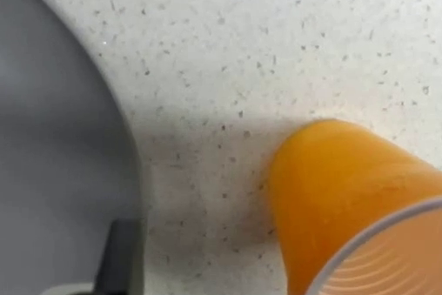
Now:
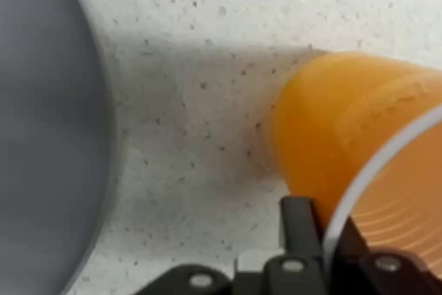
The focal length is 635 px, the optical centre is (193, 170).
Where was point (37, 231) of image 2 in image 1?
hidden
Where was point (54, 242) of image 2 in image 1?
out of view
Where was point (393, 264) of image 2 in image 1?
on the gripper
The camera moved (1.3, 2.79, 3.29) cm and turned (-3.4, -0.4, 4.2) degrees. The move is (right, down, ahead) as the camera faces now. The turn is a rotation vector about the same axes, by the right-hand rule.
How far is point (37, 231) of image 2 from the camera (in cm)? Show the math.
In image 1: hidden, so can't triangulate
Estimated depth ~ 27.2 cm
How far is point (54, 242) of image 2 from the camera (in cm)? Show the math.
In image 1: out of view, so can't triangulate
Estimated depth ~ 27.4 cm
